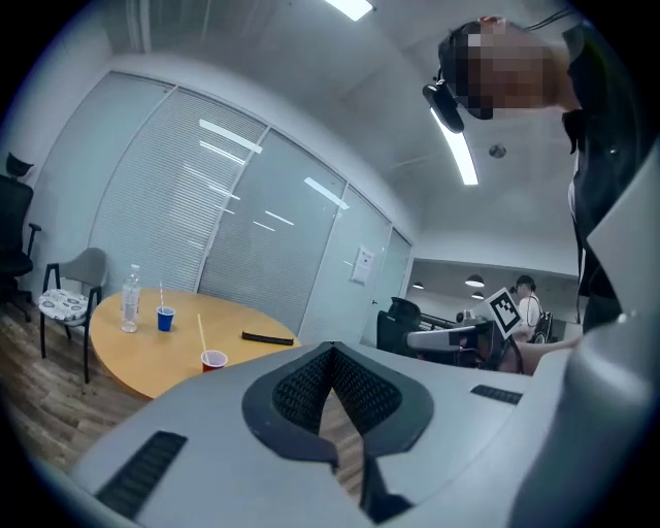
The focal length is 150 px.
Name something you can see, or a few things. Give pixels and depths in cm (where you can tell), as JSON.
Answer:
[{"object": "red cup", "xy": [212, 359], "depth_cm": 35.0}, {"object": "pale straw", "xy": [202, 337], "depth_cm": 49.9}, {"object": "flat black bar", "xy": [267, 338], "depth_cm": 69.8}, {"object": "clear bottle", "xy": [130, 300]}, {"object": "blue cup", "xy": [166, 319]}, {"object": "table", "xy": [186, 353]}]

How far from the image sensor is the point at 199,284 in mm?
1049

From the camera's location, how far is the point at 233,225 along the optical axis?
1175 millimetres

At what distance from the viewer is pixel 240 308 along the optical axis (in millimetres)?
1020

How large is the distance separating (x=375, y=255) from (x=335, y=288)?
2.801ft

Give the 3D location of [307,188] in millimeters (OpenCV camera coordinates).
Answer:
(-229, -815, 1540)

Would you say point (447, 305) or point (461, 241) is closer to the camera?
point (461, 241)

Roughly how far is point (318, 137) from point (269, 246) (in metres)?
1.42

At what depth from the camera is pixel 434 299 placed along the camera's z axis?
213.79 inches

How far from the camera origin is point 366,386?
0.228 feet

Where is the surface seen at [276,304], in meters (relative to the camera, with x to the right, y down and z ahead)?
(-0.520, 0.392, 1.472)

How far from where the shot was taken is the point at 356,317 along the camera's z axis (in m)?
2.17

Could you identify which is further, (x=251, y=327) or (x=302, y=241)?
(x=302, y=241)

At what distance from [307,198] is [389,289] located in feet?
6.60

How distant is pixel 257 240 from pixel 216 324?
0.83 meters

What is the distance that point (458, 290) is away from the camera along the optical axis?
488.0 centimetres

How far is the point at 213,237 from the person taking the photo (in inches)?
42.88

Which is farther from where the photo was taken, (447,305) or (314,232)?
(447,305)
